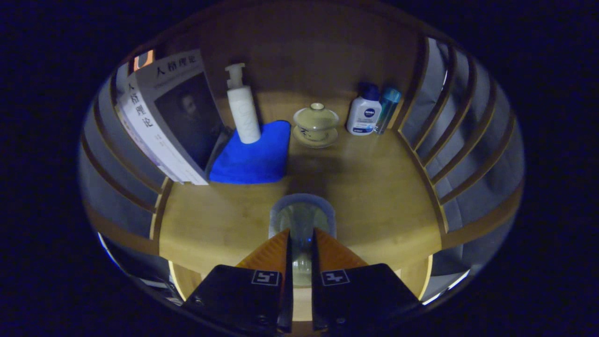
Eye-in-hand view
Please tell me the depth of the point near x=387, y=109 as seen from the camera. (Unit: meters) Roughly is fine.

0.26 m

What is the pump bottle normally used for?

It is used for dispensing a liquid or foam, such as soap, by pressing the top.

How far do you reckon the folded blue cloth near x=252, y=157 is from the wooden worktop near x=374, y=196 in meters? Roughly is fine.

0.22 m

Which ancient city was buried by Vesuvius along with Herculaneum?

Pompeii was buried along with Herculaneum when Vesuvius erupted in AD 79.

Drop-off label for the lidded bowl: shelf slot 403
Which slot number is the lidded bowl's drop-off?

The lidded bowl's drop-off is shelf slot 403.

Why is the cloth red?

It isn't red; it's blue.

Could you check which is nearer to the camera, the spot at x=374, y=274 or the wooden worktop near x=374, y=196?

The spot at x=374, y=274

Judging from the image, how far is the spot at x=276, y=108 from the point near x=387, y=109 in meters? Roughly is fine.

0.23 m

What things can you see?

There is a book, a white pump bottle, a cloth, a lidded bowl, two smaller bottles, a clear container and a gripper on a wooden surface.

